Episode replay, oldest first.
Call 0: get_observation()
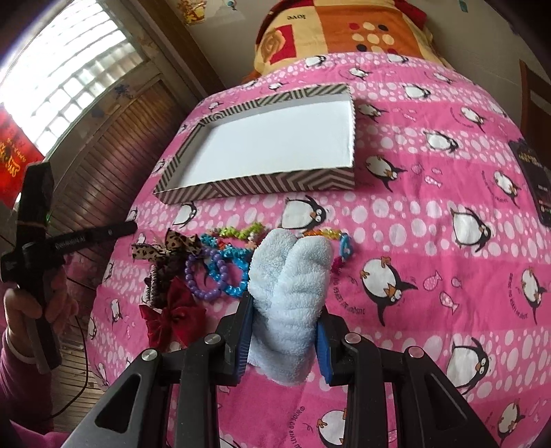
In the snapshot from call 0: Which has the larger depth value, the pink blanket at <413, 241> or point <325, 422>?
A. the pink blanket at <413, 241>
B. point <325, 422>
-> A
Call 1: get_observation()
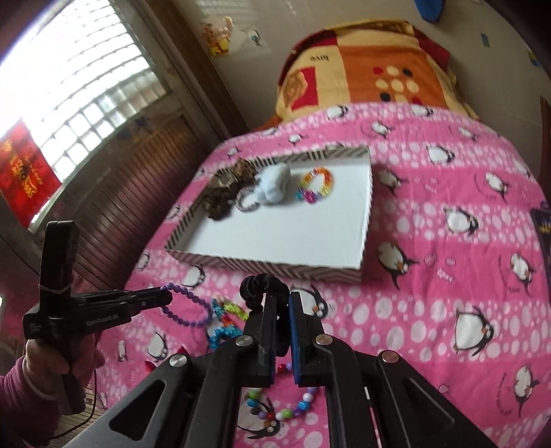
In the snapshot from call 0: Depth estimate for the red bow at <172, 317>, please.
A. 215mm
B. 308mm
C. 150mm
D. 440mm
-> A
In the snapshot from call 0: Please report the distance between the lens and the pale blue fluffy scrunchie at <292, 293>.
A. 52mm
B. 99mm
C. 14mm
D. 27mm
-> B
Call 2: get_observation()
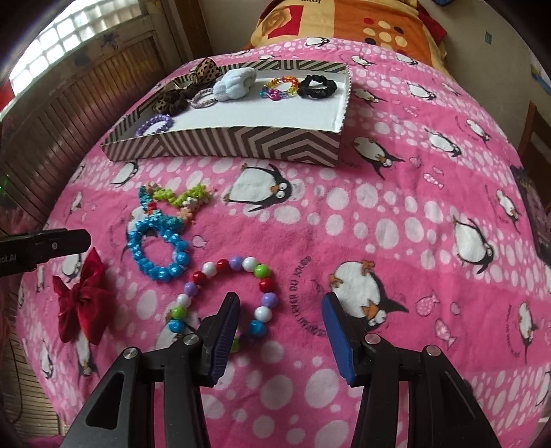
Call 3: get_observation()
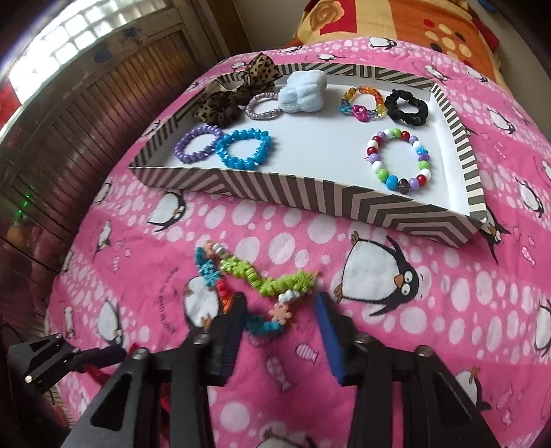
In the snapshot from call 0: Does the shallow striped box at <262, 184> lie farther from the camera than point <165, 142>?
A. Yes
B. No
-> B
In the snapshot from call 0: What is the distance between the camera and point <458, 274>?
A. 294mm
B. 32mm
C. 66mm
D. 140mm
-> D
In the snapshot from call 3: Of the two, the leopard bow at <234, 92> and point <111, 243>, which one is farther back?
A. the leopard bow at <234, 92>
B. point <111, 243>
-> A
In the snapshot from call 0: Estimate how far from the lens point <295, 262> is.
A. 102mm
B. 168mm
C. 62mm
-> A
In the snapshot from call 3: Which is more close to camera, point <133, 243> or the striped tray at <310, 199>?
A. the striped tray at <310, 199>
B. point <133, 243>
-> A
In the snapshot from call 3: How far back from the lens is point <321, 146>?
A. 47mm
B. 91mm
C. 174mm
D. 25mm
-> C
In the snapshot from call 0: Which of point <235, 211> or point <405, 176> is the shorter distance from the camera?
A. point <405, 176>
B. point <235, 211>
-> A
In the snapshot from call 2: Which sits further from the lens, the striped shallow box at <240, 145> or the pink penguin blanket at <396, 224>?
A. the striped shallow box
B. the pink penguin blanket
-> A
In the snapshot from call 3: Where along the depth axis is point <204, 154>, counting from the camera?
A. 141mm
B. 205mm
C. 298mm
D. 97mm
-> B
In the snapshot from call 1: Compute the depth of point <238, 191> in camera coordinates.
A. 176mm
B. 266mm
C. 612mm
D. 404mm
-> D
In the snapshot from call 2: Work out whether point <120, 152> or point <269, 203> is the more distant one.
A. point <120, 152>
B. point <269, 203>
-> A
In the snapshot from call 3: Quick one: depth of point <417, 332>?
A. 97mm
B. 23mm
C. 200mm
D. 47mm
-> A
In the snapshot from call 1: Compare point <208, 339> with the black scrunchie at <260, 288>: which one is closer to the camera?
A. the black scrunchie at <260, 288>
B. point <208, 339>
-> A
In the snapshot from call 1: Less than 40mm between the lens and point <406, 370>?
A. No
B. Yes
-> A
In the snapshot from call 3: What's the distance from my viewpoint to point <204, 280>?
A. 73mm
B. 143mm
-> B
